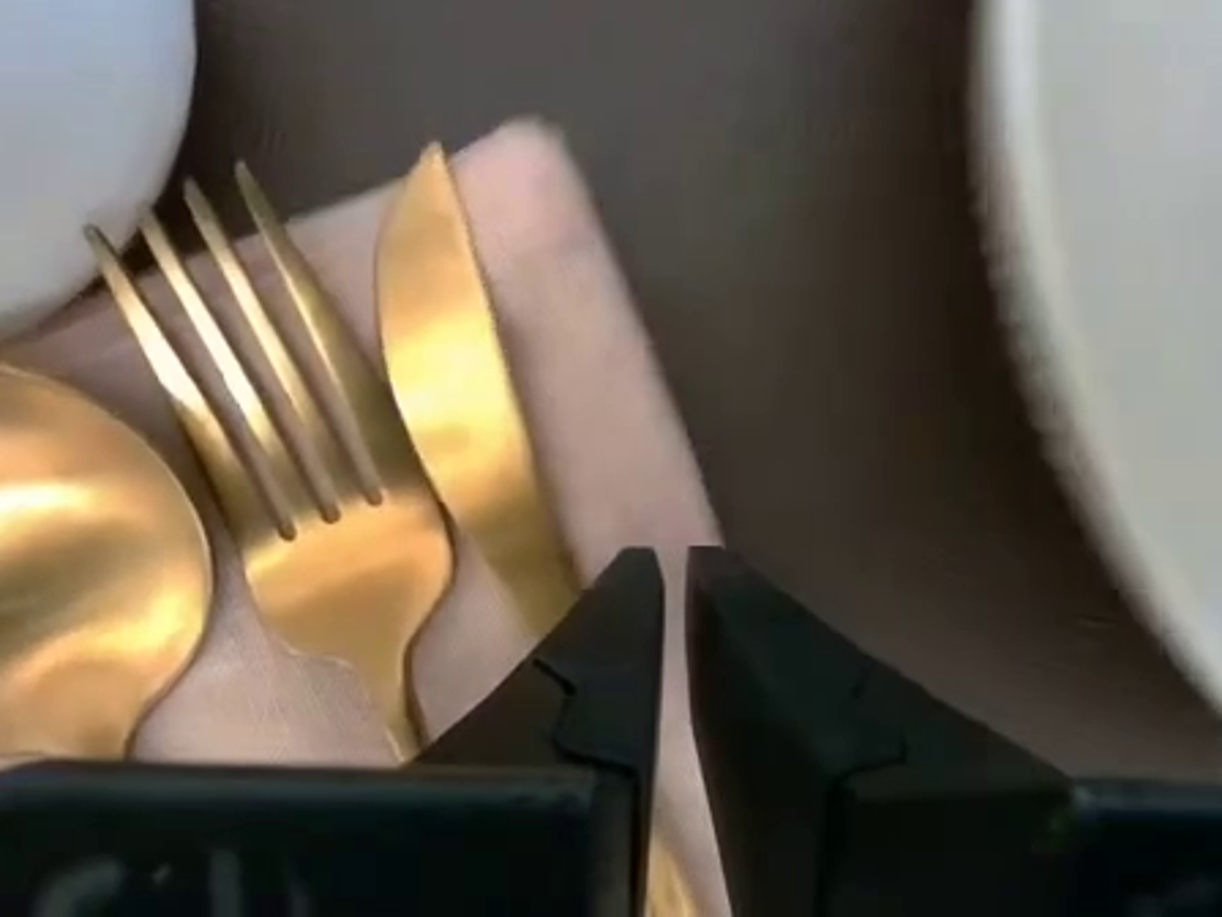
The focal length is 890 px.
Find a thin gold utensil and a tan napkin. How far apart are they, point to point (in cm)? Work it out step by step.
Thin gold utensil: at (312, 465), depth ≈ 11.4 cm
Tan napkin: at (263, 708), depth ≈ 11.6 cm
Offset in the image plane ≈ 3.3 cm
Depth offset = 11.6 - 11.4 = 0.2 cm
Total distance = sqrt(offset in the image plane^2 + depth offset^2) = sqrt(3.3^2 + 0.2^2) = 3.3 cm
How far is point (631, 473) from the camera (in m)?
0.121
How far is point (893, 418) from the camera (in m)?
0.123
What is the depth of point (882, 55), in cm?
12.3
